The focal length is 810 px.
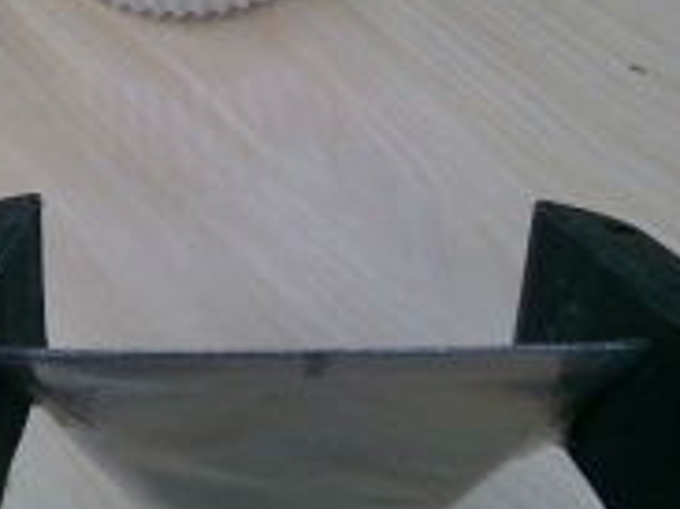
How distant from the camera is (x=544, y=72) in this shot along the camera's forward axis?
0.907 feet

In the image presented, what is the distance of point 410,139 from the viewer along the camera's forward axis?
10.22 inches

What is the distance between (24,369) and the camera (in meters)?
0.066

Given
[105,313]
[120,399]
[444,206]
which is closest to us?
[120,399]

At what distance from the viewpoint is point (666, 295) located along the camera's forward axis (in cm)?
8.1

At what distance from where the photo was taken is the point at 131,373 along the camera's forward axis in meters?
0.066

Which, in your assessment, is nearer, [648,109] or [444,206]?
[444,206]

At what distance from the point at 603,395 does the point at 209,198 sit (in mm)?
171

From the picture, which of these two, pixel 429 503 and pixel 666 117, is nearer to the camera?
pixel 429 503

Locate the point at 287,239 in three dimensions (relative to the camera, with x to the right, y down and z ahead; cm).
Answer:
(-1.6, -0.5, 24.0)

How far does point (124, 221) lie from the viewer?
236mm

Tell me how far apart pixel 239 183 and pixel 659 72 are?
0.473ft

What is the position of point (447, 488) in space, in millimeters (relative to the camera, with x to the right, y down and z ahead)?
(11, 24, 88)

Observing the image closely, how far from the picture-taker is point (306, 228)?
24.3 cm

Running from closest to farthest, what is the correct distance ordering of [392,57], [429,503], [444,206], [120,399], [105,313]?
[120,399], [429,503], [105,313], [444,206], [392,57]

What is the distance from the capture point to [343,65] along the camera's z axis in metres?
0.269

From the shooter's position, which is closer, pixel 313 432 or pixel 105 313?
pixel 313 432

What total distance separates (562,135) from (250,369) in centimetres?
22.0

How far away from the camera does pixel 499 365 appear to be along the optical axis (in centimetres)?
7.1

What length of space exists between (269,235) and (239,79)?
0.058 metres

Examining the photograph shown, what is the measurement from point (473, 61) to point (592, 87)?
3.8cm

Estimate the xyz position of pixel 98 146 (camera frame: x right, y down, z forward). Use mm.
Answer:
(-76, -34, 245)

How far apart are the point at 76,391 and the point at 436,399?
0.031m
